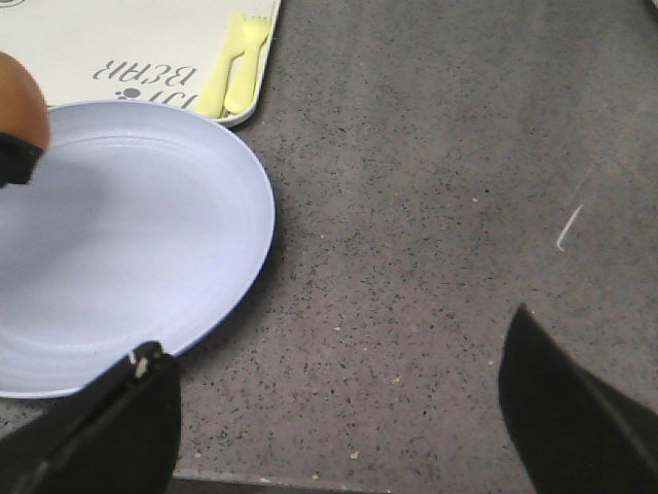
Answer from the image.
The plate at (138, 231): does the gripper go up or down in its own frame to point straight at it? Down
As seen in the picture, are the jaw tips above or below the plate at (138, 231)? Below
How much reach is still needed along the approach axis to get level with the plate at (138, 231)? Approx. 221 millimetres
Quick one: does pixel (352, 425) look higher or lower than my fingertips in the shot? Lower
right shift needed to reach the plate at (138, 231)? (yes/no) No
